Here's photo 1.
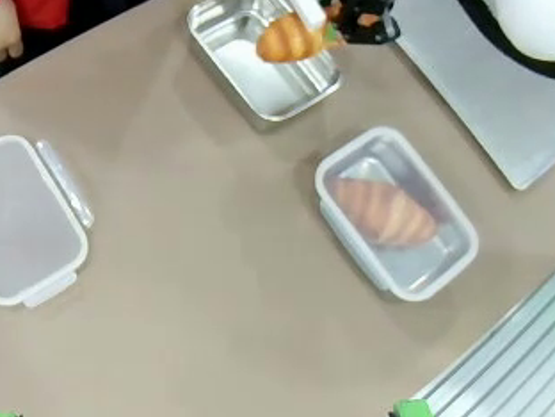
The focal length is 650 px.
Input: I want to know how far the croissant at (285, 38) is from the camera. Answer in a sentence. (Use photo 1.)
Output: Its depth is about 0.658 m.
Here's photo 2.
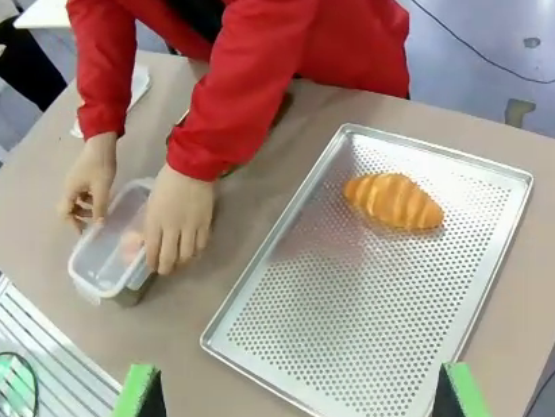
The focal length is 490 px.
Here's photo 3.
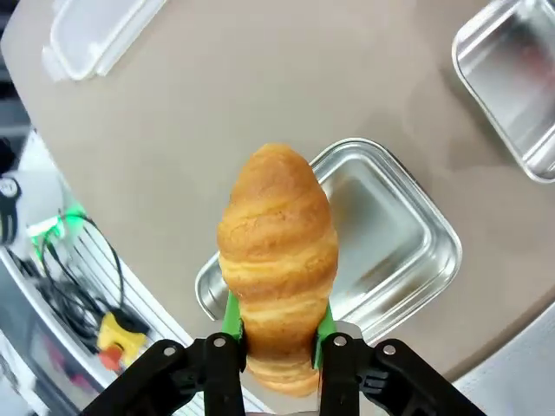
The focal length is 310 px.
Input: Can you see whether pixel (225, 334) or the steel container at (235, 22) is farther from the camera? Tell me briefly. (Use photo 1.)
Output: The steel container at (235, 22), I'd say.
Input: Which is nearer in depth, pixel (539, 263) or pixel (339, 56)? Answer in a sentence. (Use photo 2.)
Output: Pretty sure it's pixel (539, 263).
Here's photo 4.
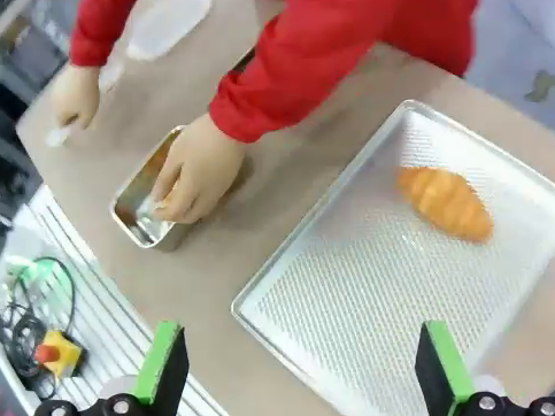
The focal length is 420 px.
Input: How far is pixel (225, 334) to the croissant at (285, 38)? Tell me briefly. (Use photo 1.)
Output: About 0.322 m.
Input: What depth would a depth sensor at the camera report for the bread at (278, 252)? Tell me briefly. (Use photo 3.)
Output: Roughly 0.106 m.
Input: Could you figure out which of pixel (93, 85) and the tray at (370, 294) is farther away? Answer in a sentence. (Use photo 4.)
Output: That would be pixel (93, 85).
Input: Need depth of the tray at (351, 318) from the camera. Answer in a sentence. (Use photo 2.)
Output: It's roughly 0.590 m from the lens.
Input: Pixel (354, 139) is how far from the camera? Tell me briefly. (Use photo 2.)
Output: Around 0.747 m.
